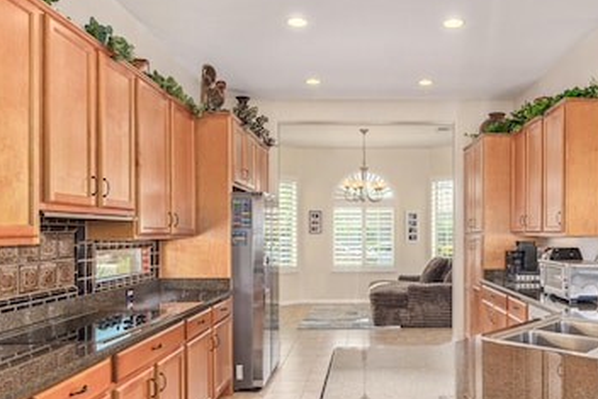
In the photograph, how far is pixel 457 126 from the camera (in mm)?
6084

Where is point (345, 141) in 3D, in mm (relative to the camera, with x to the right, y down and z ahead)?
(835, -985, 9438)

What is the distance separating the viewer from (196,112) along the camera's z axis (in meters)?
4.38

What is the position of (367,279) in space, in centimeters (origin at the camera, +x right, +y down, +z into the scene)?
(130, 149, 1002)

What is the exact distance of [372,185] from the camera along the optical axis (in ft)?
31.0

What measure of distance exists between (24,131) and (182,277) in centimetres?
230

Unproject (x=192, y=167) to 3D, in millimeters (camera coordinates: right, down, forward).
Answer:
(-790, -239, 4338)

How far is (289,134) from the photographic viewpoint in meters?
8.99

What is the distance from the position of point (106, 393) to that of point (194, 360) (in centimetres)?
122

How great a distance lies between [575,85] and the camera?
4184 millimetres

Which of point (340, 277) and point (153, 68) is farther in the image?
point (340, 277)

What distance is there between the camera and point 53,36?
8.27ft

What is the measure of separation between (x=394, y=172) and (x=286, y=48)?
600cm

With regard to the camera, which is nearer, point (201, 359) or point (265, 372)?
point (201, 359)

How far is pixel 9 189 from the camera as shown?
219 centimetres

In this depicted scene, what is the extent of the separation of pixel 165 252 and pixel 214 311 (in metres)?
0.71

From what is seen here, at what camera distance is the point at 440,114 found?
614 cm

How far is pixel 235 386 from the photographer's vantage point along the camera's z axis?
4.59 m

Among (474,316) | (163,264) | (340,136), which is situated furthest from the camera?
(340,136)

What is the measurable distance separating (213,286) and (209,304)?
0.52 meters

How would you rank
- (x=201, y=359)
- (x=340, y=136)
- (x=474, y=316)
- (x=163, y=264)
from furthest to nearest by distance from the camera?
1. (x=340, y=136)
2. (x=474, y=316)
3. (x=163, y=264)
4. (x=201, y=359)

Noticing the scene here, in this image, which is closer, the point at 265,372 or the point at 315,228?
the point at 265,372

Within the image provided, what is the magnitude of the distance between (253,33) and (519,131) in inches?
102
